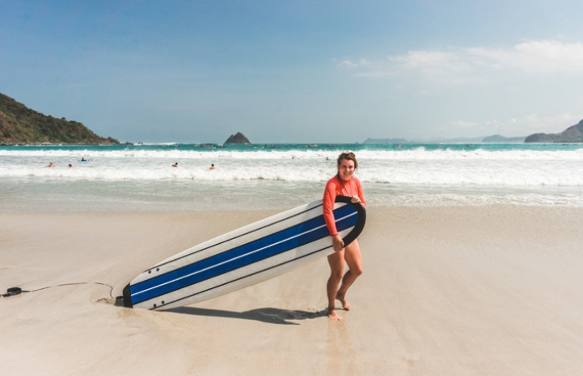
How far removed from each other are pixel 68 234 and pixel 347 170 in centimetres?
517

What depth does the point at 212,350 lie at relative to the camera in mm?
2459

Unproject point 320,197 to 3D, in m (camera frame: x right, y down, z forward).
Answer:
(0.80, 0.27, 9.68)

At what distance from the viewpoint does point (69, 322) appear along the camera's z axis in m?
2.81

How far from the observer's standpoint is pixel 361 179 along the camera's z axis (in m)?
14.3

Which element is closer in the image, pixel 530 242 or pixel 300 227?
pixel 300 227

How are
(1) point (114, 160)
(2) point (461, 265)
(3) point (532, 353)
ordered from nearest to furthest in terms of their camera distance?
(3) point (532, 353)
(2) point (461, 265)
(1) point (114, 160)

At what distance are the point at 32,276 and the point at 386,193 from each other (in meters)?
8.66

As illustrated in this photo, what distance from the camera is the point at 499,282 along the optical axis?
150 inches

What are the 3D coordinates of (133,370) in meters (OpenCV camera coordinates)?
(-0.98, 1.13, 2.17)

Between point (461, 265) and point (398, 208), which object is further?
point (398, 208)

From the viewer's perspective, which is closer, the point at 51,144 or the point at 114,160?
the point at 114,160

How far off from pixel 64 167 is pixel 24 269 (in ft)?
63.8

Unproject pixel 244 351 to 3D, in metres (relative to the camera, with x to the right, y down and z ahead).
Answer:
(-0.34, 1.17, 2.50)

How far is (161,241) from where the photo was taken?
5469 mm

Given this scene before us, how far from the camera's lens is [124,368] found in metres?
2.19

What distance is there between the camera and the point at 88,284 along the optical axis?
12.3 feet

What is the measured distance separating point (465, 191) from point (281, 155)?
22099mm

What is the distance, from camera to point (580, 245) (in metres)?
5.16

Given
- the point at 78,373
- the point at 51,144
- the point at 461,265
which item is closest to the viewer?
the point at 78,373

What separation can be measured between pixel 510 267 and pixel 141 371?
4.16 metres

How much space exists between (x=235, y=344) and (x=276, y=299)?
940mm

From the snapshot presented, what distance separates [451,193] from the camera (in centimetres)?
1021
